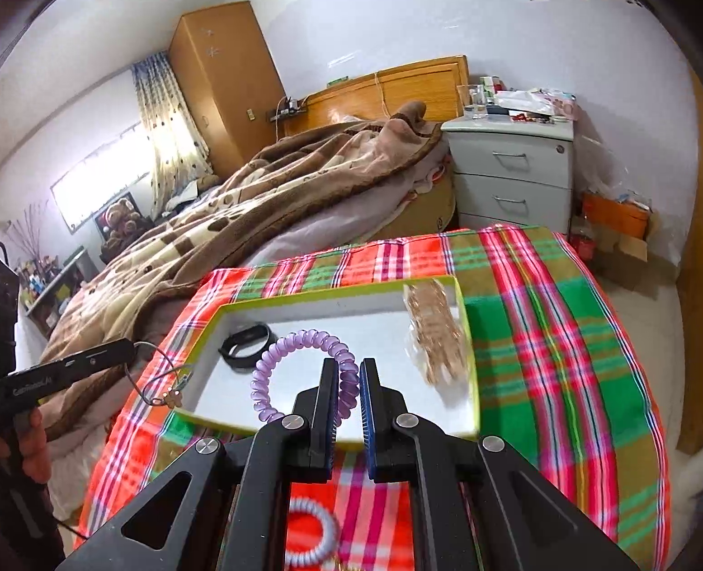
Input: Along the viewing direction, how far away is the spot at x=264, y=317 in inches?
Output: 12.4 inches
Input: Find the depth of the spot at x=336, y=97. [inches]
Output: 54.0 inches
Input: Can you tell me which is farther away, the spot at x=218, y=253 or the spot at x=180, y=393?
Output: The spot at x=218, y=253
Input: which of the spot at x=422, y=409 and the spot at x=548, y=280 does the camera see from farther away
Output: The spot at x=548, y=280
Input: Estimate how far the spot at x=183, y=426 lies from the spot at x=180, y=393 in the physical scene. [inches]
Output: 1.4 inches
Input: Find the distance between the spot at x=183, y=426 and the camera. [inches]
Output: 8.7 inches
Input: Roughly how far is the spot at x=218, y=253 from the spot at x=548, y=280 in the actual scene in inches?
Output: 23.3 inches
